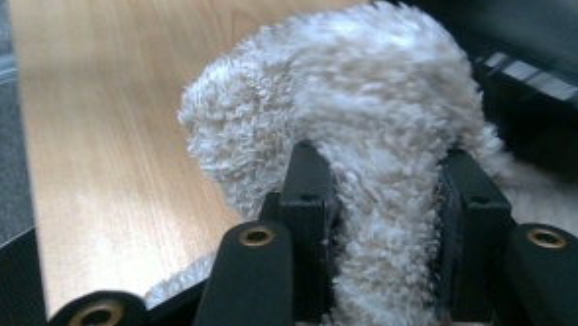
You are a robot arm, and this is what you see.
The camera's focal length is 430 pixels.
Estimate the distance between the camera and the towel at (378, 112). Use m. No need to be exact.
In camera coordinates, the towel at (378, 112) has a depth of 0.09 meters.
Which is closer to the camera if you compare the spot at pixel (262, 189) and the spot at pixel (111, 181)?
Out of the spot at pixel (262, 189) and the spot at pixel (111, 181), closest to the camera is the spot at pixel (262, 189).
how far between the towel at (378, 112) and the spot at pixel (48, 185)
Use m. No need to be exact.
A string stretched from the towel at (378, 112) to the spot at pixel (48, 185) would measure 0.17 meters.
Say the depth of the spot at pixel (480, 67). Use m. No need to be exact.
The scene depth at the spot at pixel (480, 67) is 0.10 meters.
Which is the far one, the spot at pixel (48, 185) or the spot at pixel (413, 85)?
Comparing the spot at pixel (48, 185) with the spot at pixel (413, 85), the object at greater depth is the spot at pixel (48, 185).
